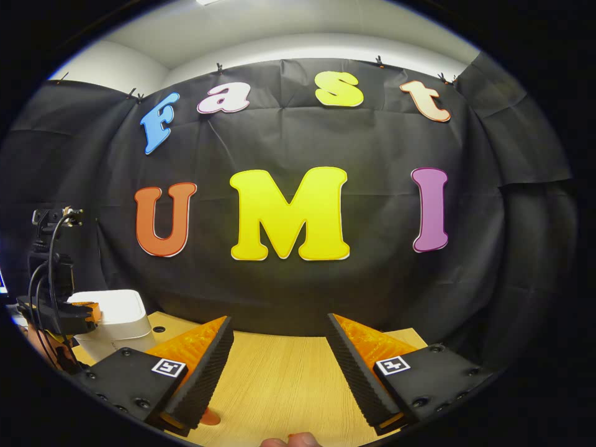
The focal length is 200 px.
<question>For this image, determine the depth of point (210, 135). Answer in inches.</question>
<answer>Estimated at 24.0 inches.</answer>
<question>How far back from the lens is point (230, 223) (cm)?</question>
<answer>It's 57.2 centimeters away.</answer>
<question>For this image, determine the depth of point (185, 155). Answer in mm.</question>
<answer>Somewhere near 610 millimeters.</answer>
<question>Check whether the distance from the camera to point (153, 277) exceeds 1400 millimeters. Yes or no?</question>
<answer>no</answer>
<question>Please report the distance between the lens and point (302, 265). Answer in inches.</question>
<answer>Estimated at 21.8 inches.</answer>
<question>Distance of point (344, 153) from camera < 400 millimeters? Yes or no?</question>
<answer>no</answer>
